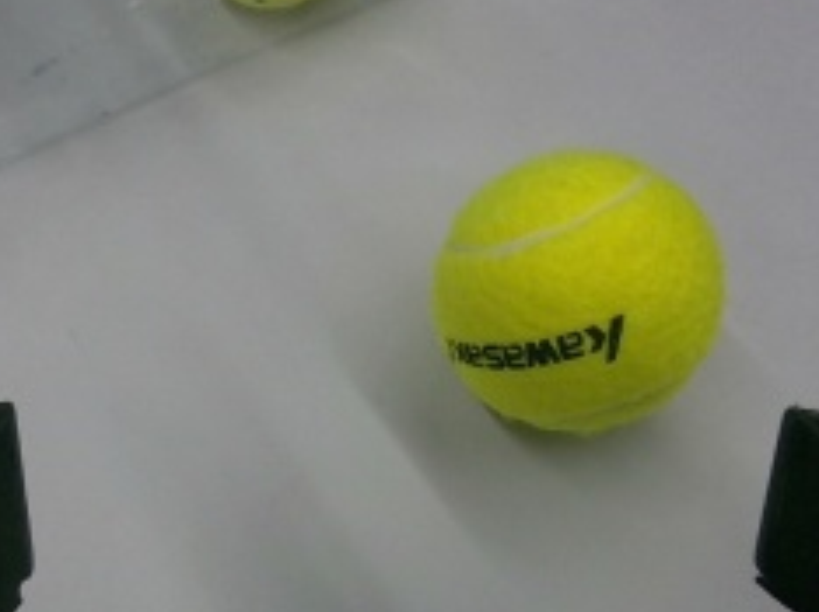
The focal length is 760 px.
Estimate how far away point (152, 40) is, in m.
0.28
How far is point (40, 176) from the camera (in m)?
0.25
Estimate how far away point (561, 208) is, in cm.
15.8
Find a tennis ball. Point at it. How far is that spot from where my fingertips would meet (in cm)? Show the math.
Where the fingertips would meet: pixel (387, 428), depth: about 11.2 cm
Tennis ball: pixel (579, 274), depth: about 15.3 cm
Forward = object depth - fingertip depth = 15.3 - 11.2 = 4.1 cm
Right of the fingertips: about 4.2 cm
Down from the fingertips: about -2.9 cm
Straight-line distance = sqrt(forward^2 + right^2 + down^2) = sqrt(4.1^2 + 4.2^2 + (-2.9)^2) = 6.5 cm
